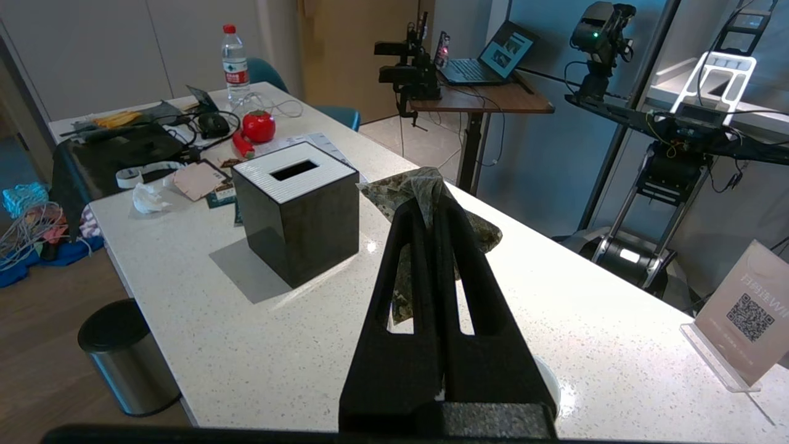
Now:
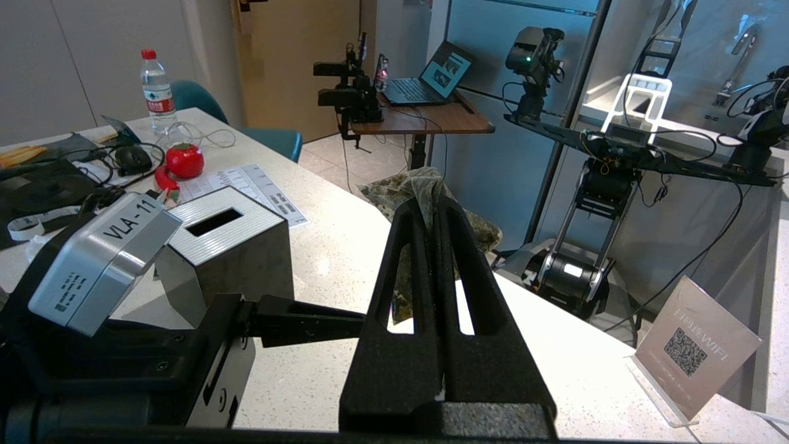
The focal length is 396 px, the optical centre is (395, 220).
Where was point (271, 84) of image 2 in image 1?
[330, 66]
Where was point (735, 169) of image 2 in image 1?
out of view
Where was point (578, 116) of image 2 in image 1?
[645, 99]
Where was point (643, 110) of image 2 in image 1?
[720, 91]
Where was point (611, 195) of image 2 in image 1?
[676, 180]
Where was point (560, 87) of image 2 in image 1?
[627, 67]
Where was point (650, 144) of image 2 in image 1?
[725, 125]
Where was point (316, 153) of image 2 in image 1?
[370, 135]
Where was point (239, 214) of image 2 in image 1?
[315, 165]
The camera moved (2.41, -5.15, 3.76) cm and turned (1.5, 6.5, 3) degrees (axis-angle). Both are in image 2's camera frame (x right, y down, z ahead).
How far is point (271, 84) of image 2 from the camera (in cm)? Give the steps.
In image 1: (330, 66)
Lens distortion: small
Corrected for the turn = (330, 66) rotated by (-1.5, -6.5, -3) degrees = (276, 79)
Parallax in x = 276 - 271 = 5 px, too small to triangulate
Estimated depth ≈ 270.4 cm
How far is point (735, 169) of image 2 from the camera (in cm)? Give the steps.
In image 1: out of view, so can't triangulate
Estimated depth ≈ 109.4 cm
